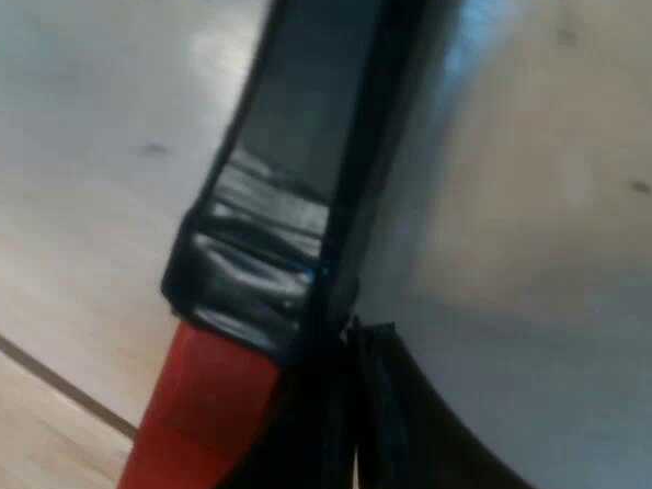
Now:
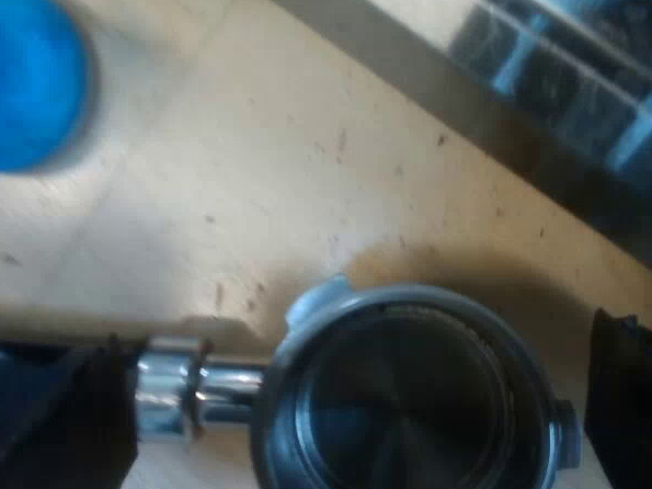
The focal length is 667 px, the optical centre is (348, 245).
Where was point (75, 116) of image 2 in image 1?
out of view
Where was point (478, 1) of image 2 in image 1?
out of view
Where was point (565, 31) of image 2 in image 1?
out of view
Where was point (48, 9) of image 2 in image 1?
out of view
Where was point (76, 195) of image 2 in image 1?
out of view
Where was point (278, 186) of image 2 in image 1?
out of view
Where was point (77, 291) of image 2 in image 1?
out of view
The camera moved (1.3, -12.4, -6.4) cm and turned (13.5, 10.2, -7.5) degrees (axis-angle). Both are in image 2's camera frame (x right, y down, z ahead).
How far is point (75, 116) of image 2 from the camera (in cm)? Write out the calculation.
Same point in image 1: out of view, so can't triangulate
Depth: about 16.8 cm
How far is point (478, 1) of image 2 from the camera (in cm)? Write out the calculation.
Same point in image 1: out of view, so can't triangulate
Depth: about 10.9 cm
